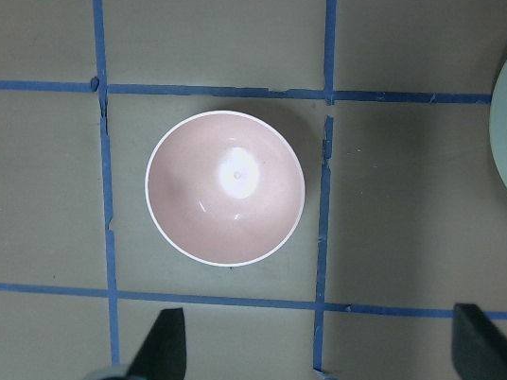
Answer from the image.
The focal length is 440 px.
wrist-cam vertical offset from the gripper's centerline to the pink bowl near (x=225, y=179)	up: 4 mm
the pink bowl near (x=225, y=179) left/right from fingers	left: 74 mm
